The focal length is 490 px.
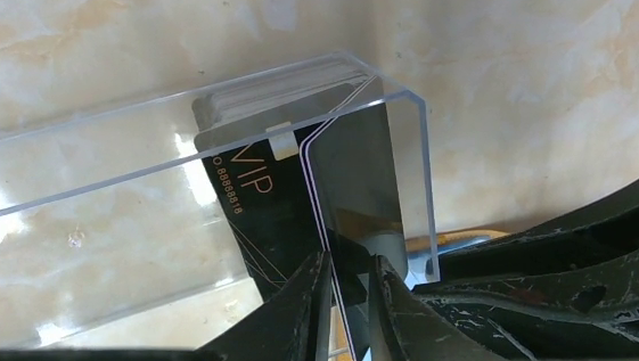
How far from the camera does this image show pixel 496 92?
222 millimetres

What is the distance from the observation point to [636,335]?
101 millimetres

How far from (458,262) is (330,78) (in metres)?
0.082

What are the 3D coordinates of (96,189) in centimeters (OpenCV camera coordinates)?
(-8.7, 0.4, 19.6)

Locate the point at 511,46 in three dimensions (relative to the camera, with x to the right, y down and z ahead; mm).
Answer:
(84, -59, 213)

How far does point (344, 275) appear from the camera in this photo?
157mm

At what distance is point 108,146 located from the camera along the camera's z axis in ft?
0.624

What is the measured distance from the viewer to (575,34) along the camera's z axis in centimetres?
21.8

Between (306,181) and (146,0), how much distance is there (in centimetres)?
8.6

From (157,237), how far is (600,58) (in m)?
0.218

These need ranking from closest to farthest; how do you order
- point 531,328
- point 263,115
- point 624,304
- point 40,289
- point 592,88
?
1. point 624,304
2. point 531,328
3. point 263,115
4. point 40,289
5. point 592,88

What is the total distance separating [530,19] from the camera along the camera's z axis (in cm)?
21.0

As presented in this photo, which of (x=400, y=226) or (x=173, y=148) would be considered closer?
(x=400, y=226)

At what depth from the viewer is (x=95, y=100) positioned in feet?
0.597

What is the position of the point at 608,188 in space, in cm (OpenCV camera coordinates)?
(16.2, 0.4, 26.6)

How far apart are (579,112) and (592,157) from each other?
0.031 m

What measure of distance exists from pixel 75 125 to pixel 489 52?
0.552ft

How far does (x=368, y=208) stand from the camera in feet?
0.510

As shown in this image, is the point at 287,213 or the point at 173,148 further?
the point at 173,148

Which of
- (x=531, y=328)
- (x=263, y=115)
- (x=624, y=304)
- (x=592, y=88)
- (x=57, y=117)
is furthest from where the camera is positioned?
(x=592, y=88)

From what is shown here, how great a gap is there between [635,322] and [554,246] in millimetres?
48

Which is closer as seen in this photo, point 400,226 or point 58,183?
point 400,226

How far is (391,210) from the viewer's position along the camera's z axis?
16.0cm
